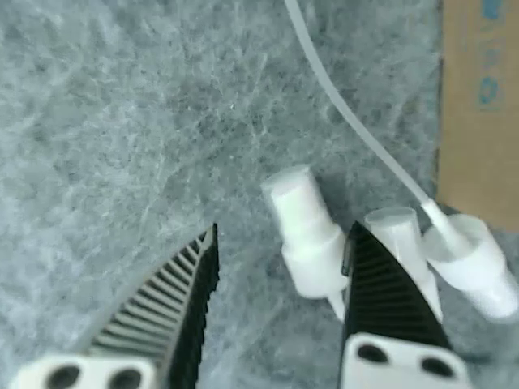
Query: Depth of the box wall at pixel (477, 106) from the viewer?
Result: 110 mm from the camera.
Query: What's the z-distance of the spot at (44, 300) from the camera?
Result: Roughly 139 mm from the viewpoint.
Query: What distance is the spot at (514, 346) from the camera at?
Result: 150 mm or so.
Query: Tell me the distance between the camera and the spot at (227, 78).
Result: 131 mm.
